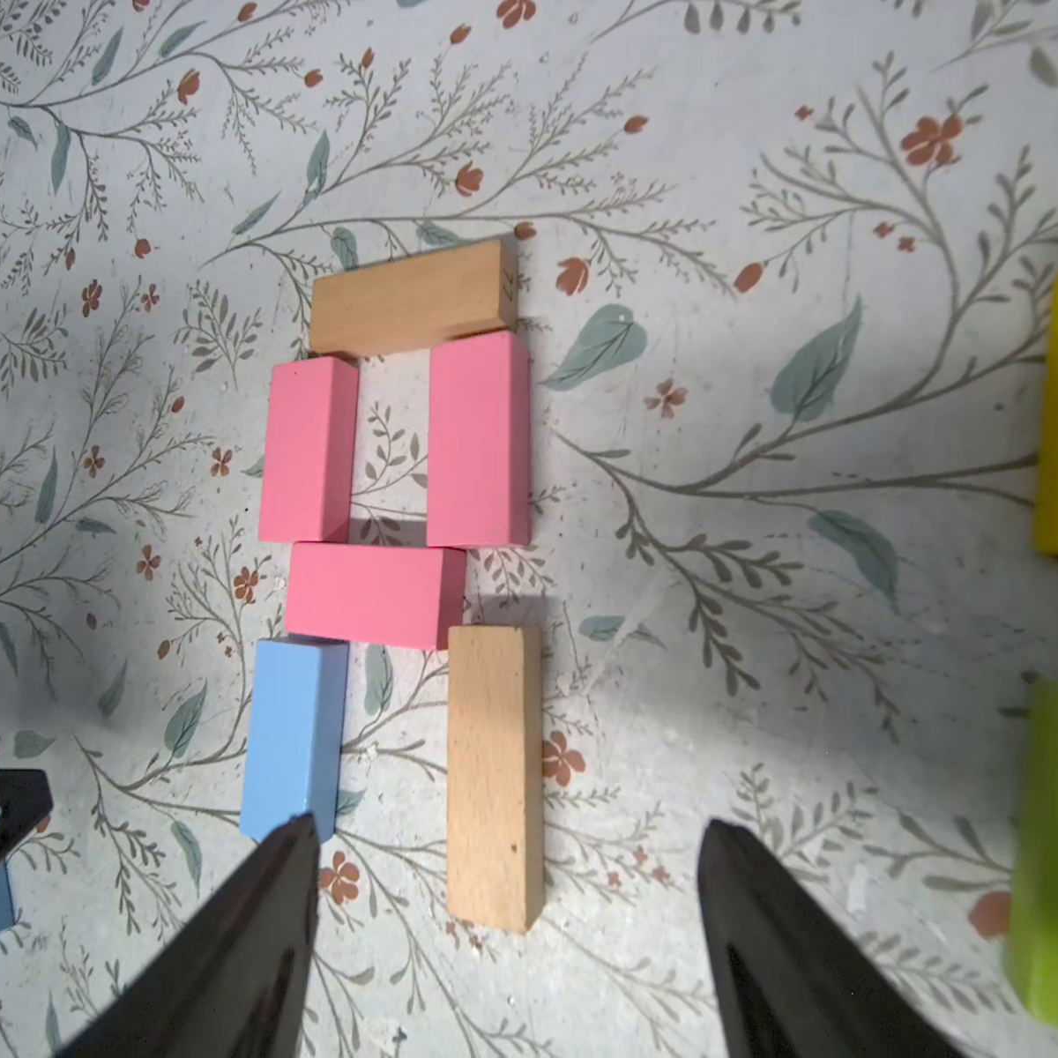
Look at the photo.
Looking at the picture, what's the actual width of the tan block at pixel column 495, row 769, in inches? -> Around 1.1 inches, I'd say.
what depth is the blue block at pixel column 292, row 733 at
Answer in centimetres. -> 19.5 centimetres.
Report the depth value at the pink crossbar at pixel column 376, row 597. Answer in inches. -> I'd say 7.4 inches.
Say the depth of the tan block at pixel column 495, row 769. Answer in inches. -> Roughly 6.5 inches from the viewpoint.
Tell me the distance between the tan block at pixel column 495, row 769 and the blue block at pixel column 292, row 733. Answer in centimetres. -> Roughly 7.4 centimetres.
